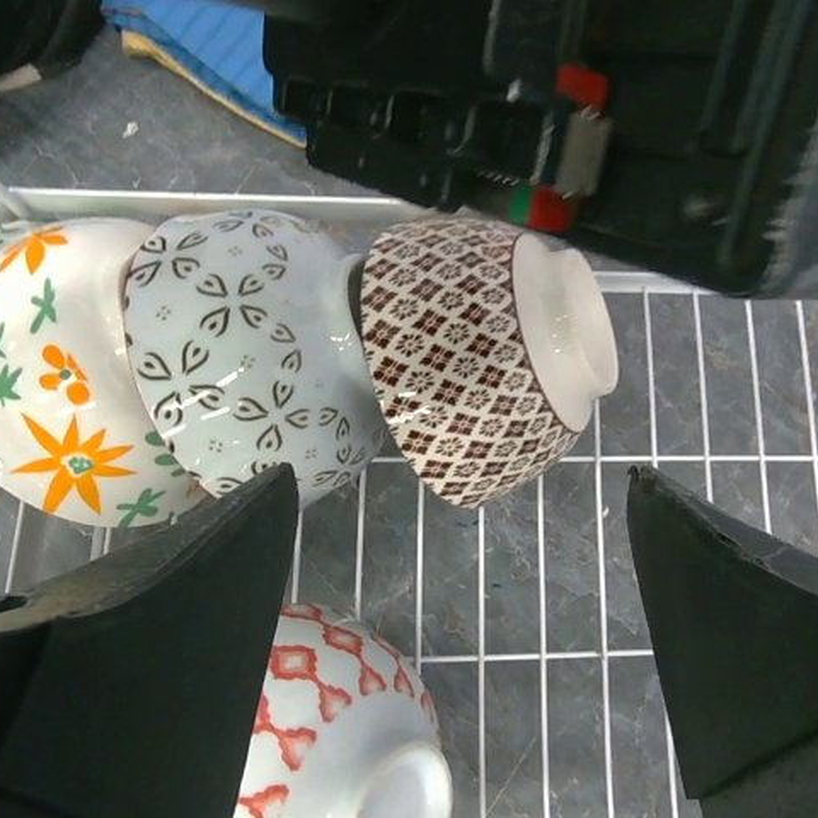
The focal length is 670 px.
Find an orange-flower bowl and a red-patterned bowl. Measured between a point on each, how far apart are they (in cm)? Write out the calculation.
Orange-flower bowl: pixel (26, 367), depth ≈ 19.7 cm
Red-patterned bowl: pixel (341, 716), depth ≈ 19.2 cm
Gap in the image plane ≈ 14.0 cm
Depth gap = 19.7 − 19.2 = 0.5 cm
Distance = √(gap in the image plane² + depth gap²) = √(14.0² + 0.5²) = 14.0 cm
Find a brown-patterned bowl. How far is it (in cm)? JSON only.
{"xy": [486, 350], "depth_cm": 21.1}
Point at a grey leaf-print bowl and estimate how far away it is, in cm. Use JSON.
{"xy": [239, 350], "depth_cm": 19.9}
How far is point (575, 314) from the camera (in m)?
0.226
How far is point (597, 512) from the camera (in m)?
0.341
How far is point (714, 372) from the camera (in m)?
0.366
